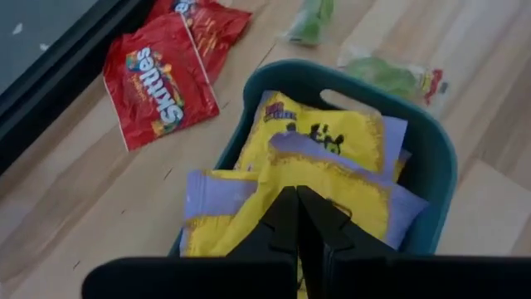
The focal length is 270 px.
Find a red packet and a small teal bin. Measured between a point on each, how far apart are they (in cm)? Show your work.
Red packet: at (163, 98), depth ≈ 18.3 cm
Small teal bin: at (295, 77), depth ≈ 13.3 cm
Gap across the image ≈ 8.5 cm
Depth gap = 18.3 − 13.3 = 5.0 cm
Total distance = √(gap across the image² + depth gap²) = √(8.5² + 5.0²) = 9.9 cm
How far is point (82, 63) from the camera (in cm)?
18.7
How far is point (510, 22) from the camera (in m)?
0.20
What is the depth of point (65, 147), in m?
0.19
